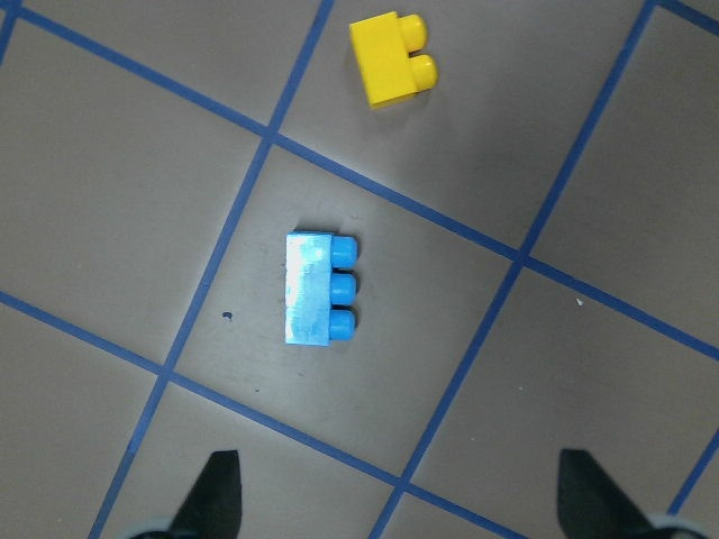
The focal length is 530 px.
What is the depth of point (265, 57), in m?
0.433
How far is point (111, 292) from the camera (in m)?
0.465
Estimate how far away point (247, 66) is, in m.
0.434
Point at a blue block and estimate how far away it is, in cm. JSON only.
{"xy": [316, 286], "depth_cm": 42.9}
